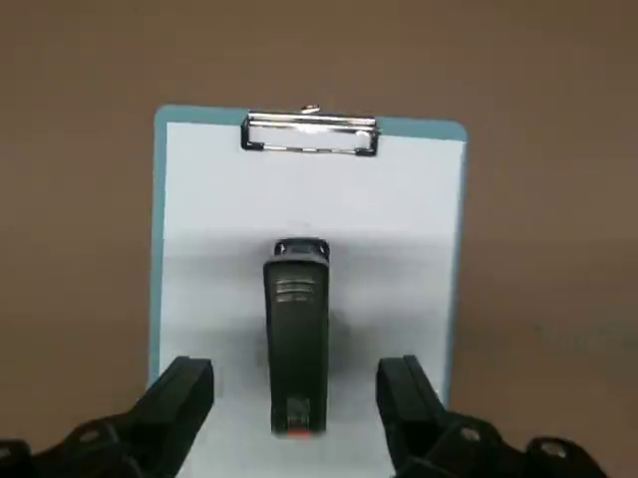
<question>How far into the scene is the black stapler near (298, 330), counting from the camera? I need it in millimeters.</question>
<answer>207</answer>
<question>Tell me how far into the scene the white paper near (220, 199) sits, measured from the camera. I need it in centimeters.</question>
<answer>27.5</answer>
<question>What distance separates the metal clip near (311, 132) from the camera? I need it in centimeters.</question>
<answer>27.1</answer>
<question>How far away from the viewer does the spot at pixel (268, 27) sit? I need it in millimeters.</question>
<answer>270</answer>
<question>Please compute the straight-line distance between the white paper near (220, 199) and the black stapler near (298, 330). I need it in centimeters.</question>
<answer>11.9</answer>
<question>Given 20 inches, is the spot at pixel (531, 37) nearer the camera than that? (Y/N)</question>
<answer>Y.</answer>
